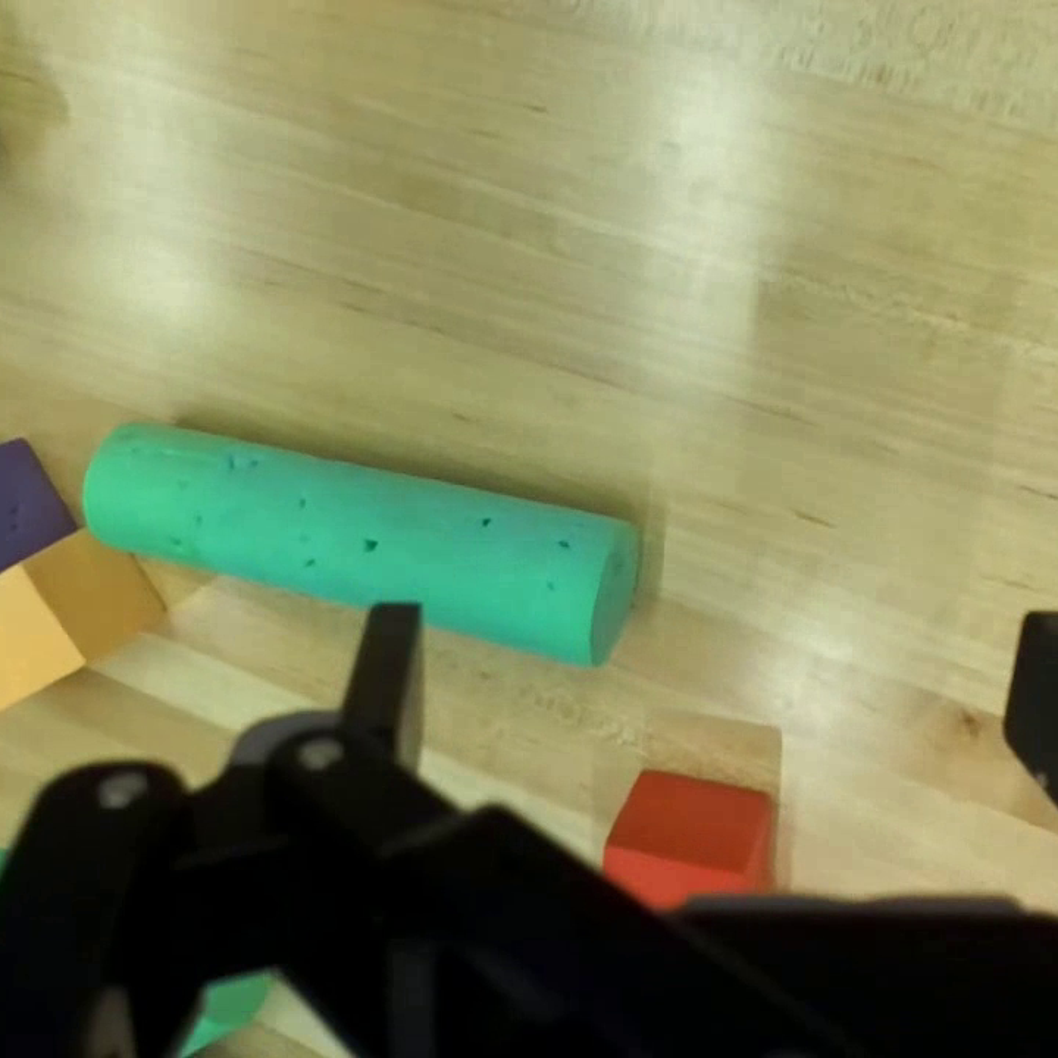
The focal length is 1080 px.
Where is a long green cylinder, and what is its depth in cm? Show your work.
Location: (337, 531)
Opposite edges: (343, 601), (376, 470)
Size in pixels = sqrt((376 - 343)**2 + (601 - 470)**2) = 135 px
Physical size ~ 3.6 cm
Distance from the camera = focal length * physical size / size in pixels = 1080 * 3.6 / 135 = 28.8 cm
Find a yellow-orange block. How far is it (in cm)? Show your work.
Location: (69, 604)
Opposite edges: (0, 573), (59, 678)
Size in pixels = sqrt((59 - 0)**2 + (678 - 573)**2) = 120 px
Physical size ~ 3.7 cm
Distance from the camera = focal length * physical size / size in pixels = 1080 * 3.7 / 120 = 33.3 cm
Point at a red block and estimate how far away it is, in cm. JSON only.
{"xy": [689, 839], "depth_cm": 28.0}
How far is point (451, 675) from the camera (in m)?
0.325
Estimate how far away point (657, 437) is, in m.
0.274
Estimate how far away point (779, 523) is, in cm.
26.9
